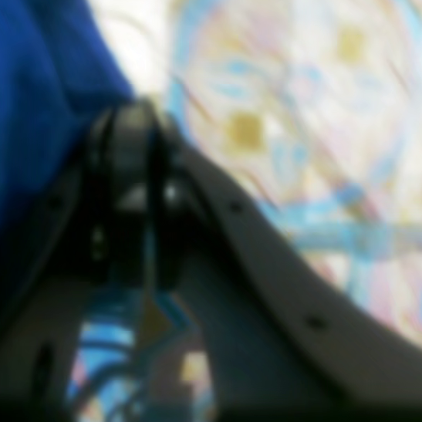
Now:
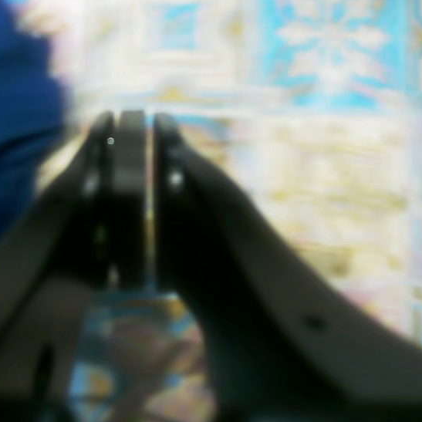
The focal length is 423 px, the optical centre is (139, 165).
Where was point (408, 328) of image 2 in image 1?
out of view
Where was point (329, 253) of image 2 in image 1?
out of view
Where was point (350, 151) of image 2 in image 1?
out of view
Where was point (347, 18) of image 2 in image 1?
out of view
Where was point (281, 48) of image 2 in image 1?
out of view
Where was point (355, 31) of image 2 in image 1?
out of view
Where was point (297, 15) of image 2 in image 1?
out of view
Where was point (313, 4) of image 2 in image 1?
out of view
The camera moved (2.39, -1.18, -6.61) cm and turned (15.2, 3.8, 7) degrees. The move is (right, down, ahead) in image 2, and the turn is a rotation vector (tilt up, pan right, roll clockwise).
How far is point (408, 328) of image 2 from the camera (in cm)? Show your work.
Match in image 1: out of view, so can't triangulate
Depth ~ 23.1 cm
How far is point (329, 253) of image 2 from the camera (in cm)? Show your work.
Match in image 1: out of view, so can't triangulate
Depth ~ 22.4 cm
